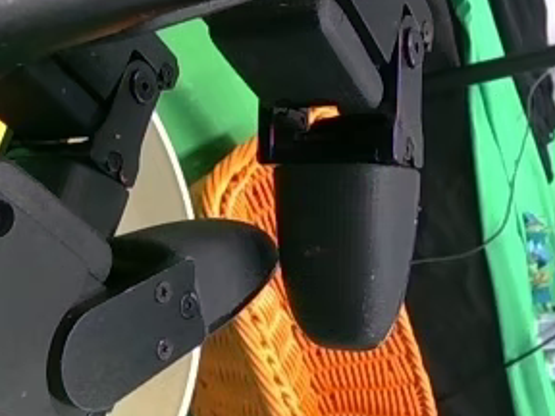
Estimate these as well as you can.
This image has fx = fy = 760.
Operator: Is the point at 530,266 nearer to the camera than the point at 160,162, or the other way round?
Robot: The point at 160,162 is closer to the camera.
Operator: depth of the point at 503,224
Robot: Its depth is about 0.956 metres.
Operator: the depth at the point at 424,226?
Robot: The depth is 0.967 metres.
